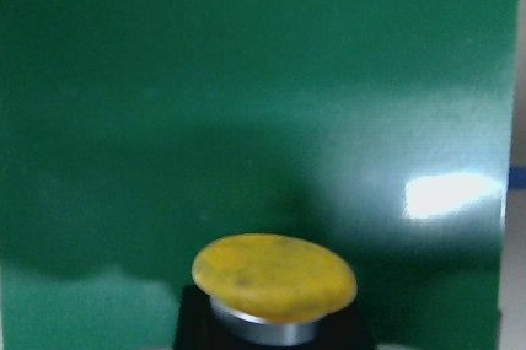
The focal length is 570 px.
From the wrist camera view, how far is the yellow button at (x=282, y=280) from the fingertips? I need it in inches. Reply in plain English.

Straight-line range from the fingertips to the yellow button at (x=282, y=280): 0.9 inches.

